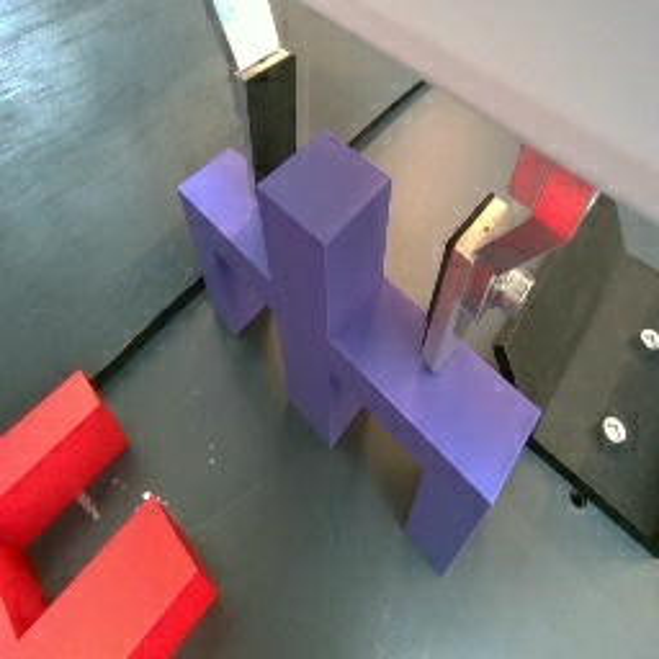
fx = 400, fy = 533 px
The nearer to the camera, of the point at x=78, y=521 and the point at x=186, y=127, is the point at x=78, y=521.
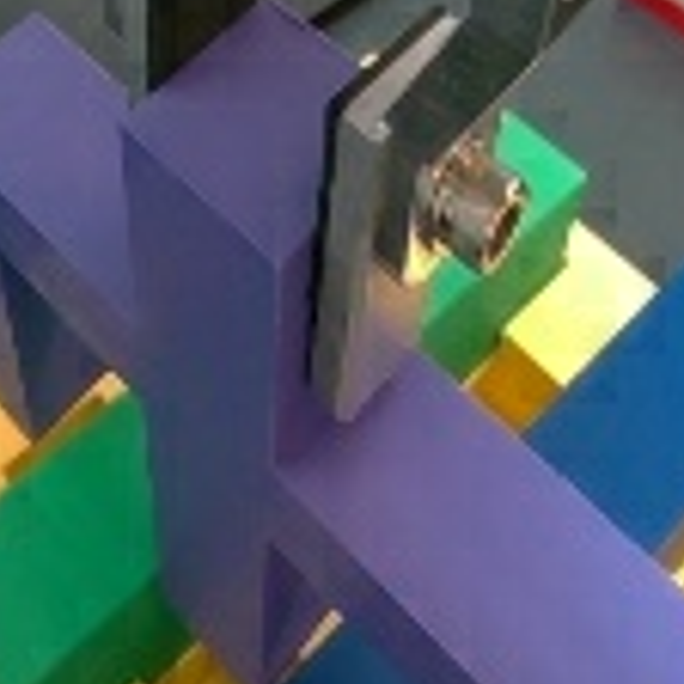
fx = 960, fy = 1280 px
The nearer to the camera, of the point at x=656, y=522 and the point at x=302, y=522, is the point at x=302, y=522.
